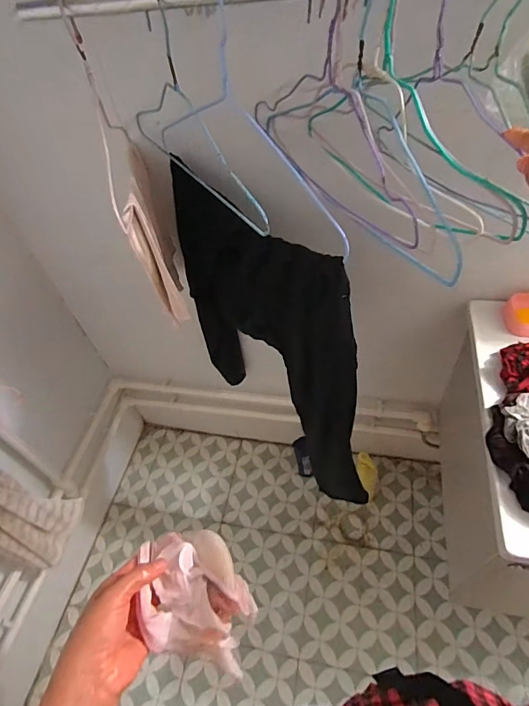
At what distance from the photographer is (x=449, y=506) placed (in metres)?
1.03

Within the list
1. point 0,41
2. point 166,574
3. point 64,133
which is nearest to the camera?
point 166,574

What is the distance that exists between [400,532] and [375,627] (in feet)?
0.86

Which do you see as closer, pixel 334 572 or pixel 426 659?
pixel 426 659

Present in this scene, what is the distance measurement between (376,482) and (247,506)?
43.1 centimetres

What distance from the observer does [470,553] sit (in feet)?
3.17

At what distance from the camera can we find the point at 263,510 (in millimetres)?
1405

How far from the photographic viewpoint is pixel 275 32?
56.5 cm

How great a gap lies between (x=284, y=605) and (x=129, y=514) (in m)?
0.57

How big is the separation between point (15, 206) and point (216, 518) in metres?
1.06

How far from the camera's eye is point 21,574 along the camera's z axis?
1.07 m

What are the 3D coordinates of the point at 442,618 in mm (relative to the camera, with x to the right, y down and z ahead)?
(477, 707, 1156)

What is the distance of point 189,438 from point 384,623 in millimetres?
841

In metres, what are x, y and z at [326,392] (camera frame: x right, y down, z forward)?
(0.103, 0.064, 0.697)

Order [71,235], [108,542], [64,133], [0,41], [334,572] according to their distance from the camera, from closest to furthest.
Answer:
[0,41]
[64,133]
[71,235]
[334,572]
[108,542]

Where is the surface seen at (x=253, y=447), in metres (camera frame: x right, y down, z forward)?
(-0.037, 0.340, 1.552)

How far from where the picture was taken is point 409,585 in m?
1.22

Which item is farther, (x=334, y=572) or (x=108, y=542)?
(x=108, y=542)

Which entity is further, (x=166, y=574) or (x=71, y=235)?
(x=71, y=235)

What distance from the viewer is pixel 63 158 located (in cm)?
103.3

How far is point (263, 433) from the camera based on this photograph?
5.100 feet

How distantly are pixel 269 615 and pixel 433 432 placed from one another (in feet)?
2.24

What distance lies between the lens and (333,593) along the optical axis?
4.031 ft
